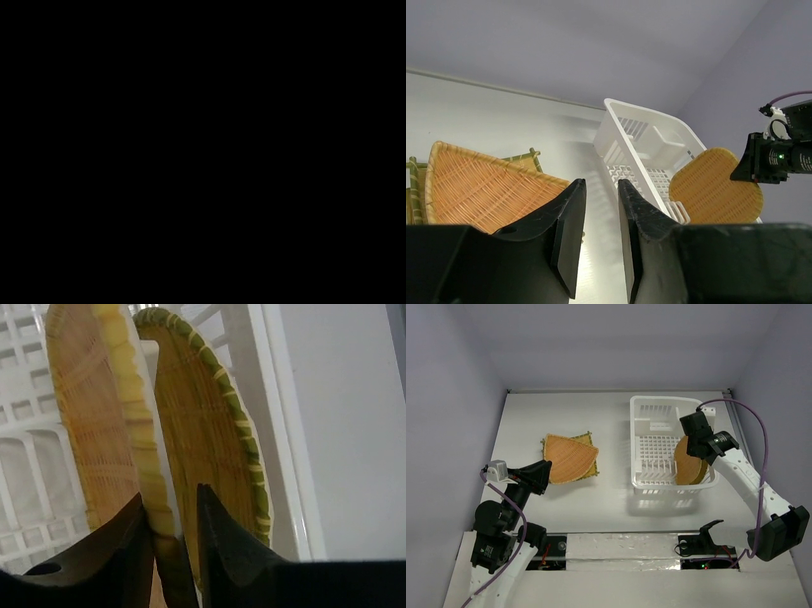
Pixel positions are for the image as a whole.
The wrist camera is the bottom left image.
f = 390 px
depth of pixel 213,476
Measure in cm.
20.2
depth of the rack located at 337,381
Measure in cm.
36.6
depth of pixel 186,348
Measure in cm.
18.8
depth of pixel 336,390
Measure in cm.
36.7
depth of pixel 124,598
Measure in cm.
9.4
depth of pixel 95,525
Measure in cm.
29.2
